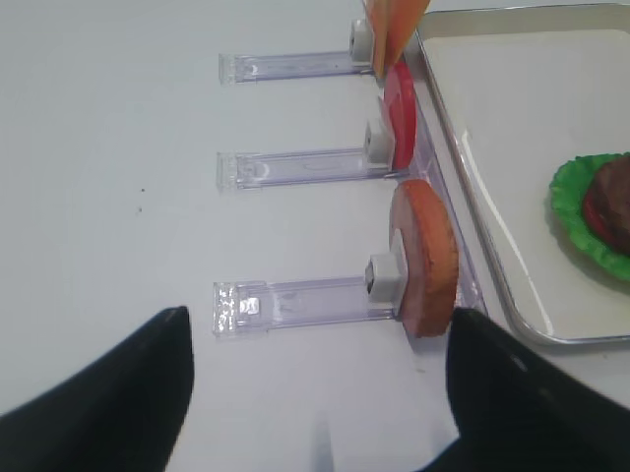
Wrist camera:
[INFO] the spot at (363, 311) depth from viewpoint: 33.9 cm
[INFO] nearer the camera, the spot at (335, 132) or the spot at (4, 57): The spot at (335, 132)
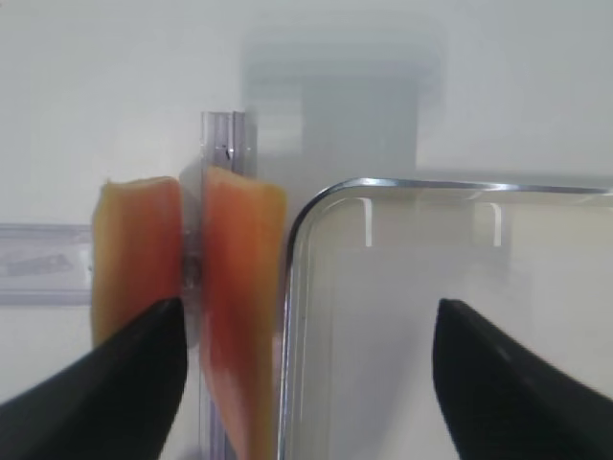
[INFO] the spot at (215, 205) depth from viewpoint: 17.3 cm
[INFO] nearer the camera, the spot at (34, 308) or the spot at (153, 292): The spot at (153, 292)
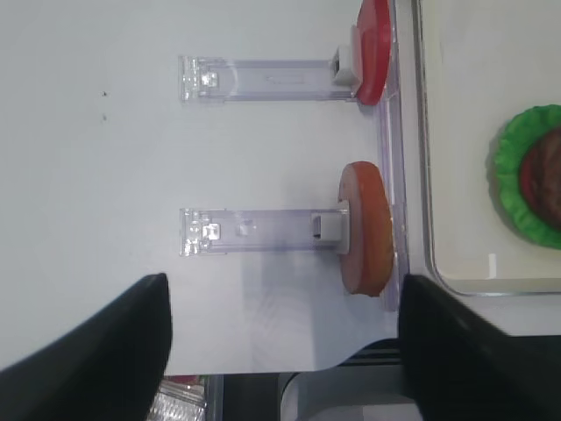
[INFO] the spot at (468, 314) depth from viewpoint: 9.3 cm
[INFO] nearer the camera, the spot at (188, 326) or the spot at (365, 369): The spot at (188, 326)
